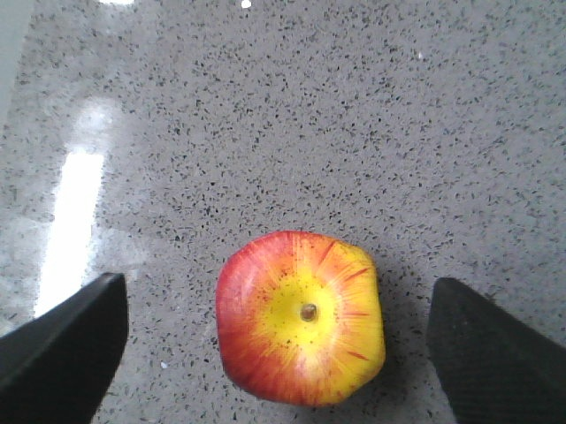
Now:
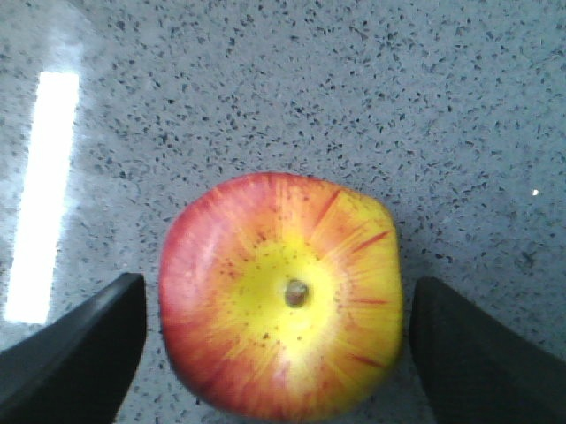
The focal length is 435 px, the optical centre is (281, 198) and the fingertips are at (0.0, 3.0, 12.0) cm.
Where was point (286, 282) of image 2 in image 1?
[301, 306]
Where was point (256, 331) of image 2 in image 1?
[282, 338]
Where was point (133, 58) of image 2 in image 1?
[185, 154]
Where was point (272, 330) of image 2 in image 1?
[293, 338]
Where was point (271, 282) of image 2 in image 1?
[291, 305]
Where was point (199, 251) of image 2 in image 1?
[243, 283]
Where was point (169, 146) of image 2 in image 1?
[211, 216]
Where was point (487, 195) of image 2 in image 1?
[454, 249]
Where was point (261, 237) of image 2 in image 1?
[283, 273]
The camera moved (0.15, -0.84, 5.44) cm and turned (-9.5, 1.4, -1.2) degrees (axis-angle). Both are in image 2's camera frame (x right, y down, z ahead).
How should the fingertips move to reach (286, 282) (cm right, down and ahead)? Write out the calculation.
Same point in image 1: (301, 306)
Lens distortion: small
Without the rotation = (301, 306) rotated by (9.5, -1.4, 1.2) degrees = (288, 232)
Parallax in y = 232 - 282 = -50 px
Pixels from centre = 232 - 198 = 34 px
Depth = (focal length * move down - pixels from centre * move ahead) / parallax = (435 * (-0.84) - 34 * 5.44) / (-50) = (-365.4 - 184.96) / (-50) = -550.36 / (-50) = 11.0 cm
Right of the camera = (x - centre x) * depth / focal length = (286 - 281) * 11.0 / 435 = 0.1 cm
Down from the camera = (y - centre y) * depth / focal length = (282 - 198) * 11.0 / 435 = 2.1 cm
Offset = (right, down, depth) - fingertips = (0.1, 2.1, 11.0) - (0.0, 3.0, 12.0) = (0.1, -0.9, -1.0) cm
Between the fingers? maybe
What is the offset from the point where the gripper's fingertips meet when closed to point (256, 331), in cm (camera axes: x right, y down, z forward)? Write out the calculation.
Same point in image 1: (282, 338)
Lens distortion: small
Without the rotation = (282, 338) rotated by (9.5, -1.4, 1.2) degrees = (269, 262)
Parallax in y = 262 - 331 = -69 px
Pixels from centre = 262 - 198 = 64 px
Depth = (focal length * move down - pixels from centre * move ahead) / parallax = (435 * (-0.84) - 64 * 5.44) / (-69) = (-365.4 - 348.16) / (-69) = -713.56 / (-69) = 10.3 cm
Right of the camera = (x - centre x) * depth / focal length = (256 - 281) * 10.3 / 435 = -0.6 cm
Down from the camera = (y - centre y) * depth / focal length = (331 - 198) * 10.3 / 435 = 3.1 cm
Offset = (right, down, depth) - fingertips = (-0.6, 3.1, 10.3) - (0.0, 3.0, 12.0) = (-0.6, 0.1, -1.7) cm
Between the fingers? yes
